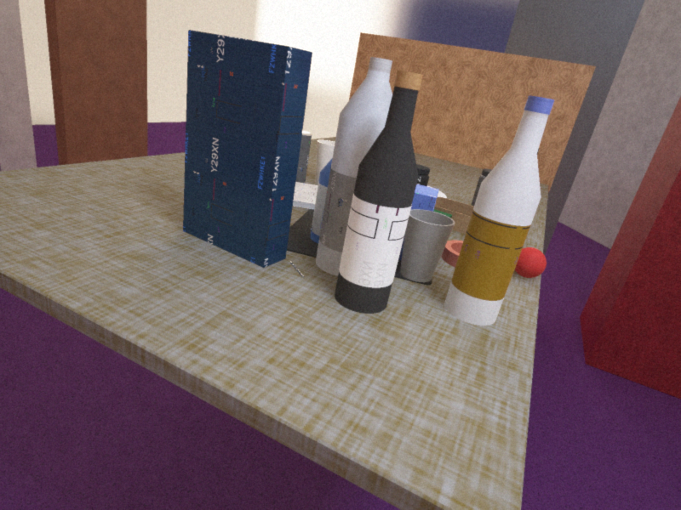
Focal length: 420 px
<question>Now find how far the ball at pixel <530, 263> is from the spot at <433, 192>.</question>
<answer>approximately 21.8 cm</answer>
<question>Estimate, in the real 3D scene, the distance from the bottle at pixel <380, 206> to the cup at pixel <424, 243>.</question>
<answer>approximately 16.6 cm</answer>
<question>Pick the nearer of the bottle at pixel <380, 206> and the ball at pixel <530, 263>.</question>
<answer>the bottle</answer>
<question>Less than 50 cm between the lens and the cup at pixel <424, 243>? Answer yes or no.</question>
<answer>no</answer>
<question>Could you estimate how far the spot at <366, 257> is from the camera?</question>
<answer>approximately 53.7 cm</answer>
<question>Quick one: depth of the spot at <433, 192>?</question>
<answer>approximately 73.1 cm</answer>
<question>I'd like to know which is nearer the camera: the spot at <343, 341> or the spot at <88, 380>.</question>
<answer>the spot at <343, 341></answer>
